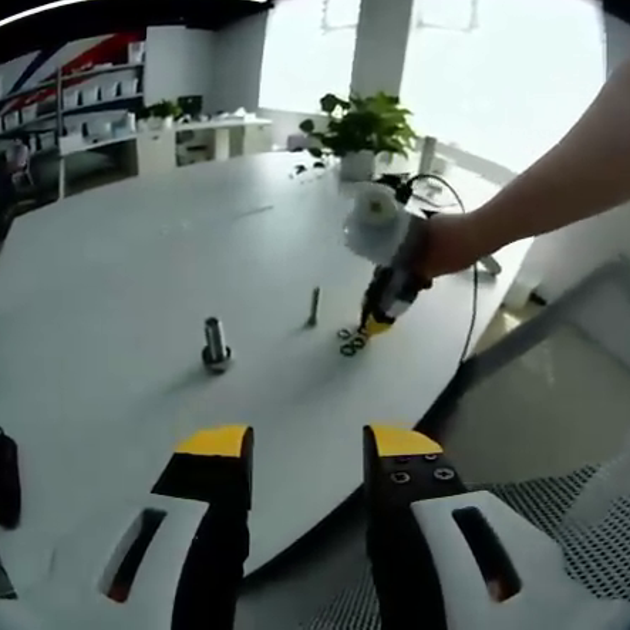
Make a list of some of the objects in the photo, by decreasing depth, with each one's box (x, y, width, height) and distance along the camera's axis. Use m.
green potted plant: [145, 100, 37, 29], 2.666 m
white desk: [58, 118, 214, 80], 2.457 m
green potted plant: [300, 92, 117, 89], 0.880 m
metal bolt: [202, 317, 30, 57], 0.320 m

